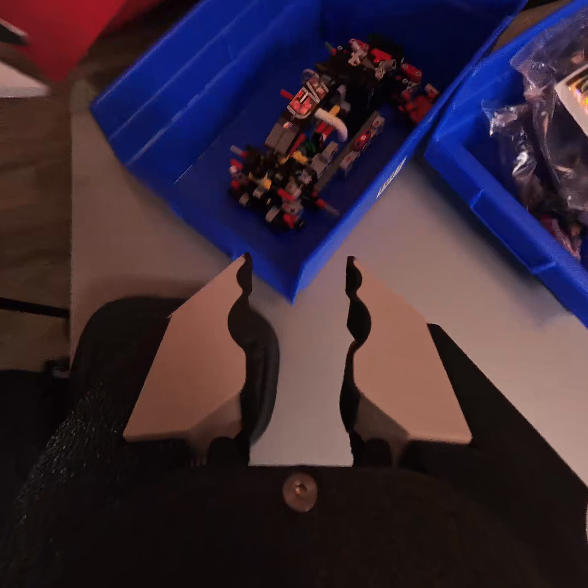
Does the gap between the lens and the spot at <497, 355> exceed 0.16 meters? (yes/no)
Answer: Yes.
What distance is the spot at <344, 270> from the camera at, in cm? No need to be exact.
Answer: 28 centimeters.
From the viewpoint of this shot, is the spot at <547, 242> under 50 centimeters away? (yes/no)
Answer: Yes.
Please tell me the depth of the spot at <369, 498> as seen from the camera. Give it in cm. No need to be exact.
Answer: 5 centimeters.
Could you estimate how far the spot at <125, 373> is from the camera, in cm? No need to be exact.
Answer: 8 centimeters.
